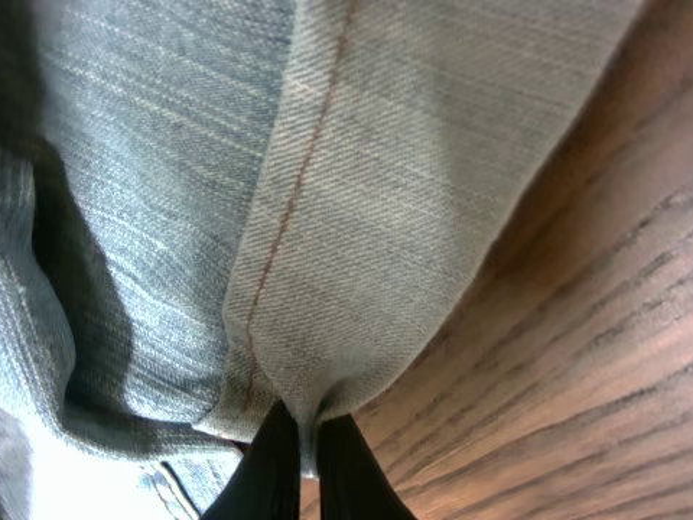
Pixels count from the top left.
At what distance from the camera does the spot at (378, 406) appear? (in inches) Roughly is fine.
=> Estimated at 4 in.
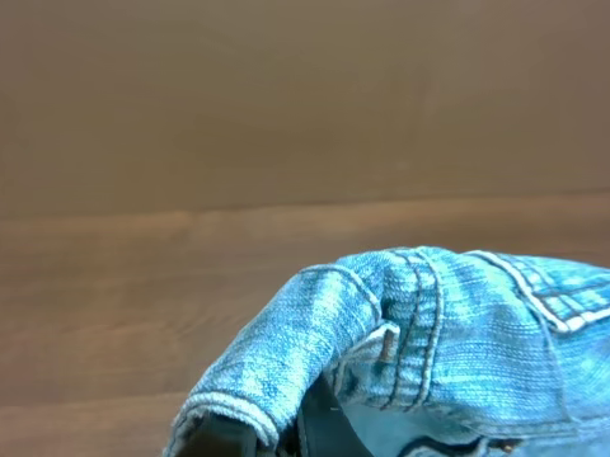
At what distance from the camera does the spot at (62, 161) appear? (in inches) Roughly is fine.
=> Estimated at 28 in.
